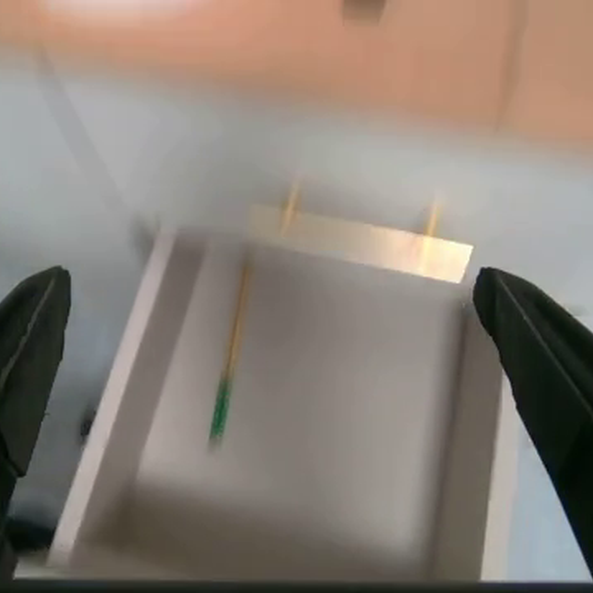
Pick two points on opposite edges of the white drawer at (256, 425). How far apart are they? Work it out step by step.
Actual span ≈ 35.6 cm
Edges: (103, 401), (514, 466)
Apparent span = sqrt((514 - 103)^2 + (466 - 401)^2) = 416 px
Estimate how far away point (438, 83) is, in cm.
25.0
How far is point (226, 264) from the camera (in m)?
0.657
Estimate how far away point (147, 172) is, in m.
0.361
